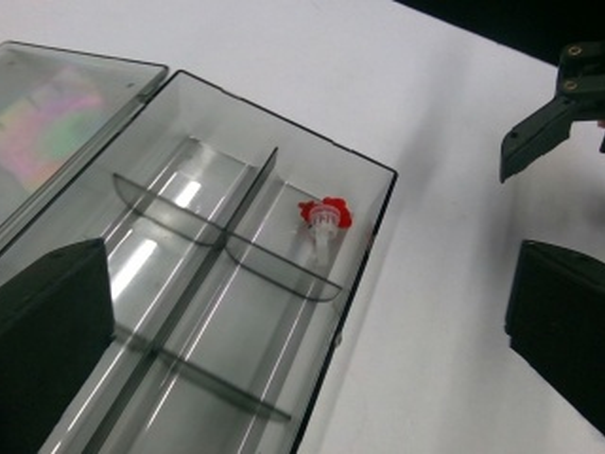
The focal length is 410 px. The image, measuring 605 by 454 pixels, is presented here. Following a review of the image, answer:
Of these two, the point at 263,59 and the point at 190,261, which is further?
the point at 263,59

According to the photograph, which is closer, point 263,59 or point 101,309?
point 101,309

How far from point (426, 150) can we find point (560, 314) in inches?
8.67

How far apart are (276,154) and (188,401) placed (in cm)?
13.1

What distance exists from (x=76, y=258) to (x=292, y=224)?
0.516 feet

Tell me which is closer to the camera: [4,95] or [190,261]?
[190,261]

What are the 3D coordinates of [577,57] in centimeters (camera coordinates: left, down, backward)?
(-13.0, -8.0, -20.3)

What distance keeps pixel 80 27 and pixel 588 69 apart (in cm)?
29.9

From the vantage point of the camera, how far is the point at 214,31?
0.296 metres

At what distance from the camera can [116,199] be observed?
0.201m

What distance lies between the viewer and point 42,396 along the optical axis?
0.208 ft

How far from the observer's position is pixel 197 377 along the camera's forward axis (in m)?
0.174

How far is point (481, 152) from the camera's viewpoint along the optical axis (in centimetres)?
29.7

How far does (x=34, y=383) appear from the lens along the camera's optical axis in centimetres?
6.1

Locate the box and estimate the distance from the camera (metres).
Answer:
(250,284), 0.202 metres

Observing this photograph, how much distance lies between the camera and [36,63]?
0.237 metres

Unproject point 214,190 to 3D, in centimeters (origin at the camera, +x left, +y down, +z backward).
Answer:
(4.9, -2.1, -22.6)

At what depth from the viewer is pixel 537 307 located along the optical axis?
0.271 ft
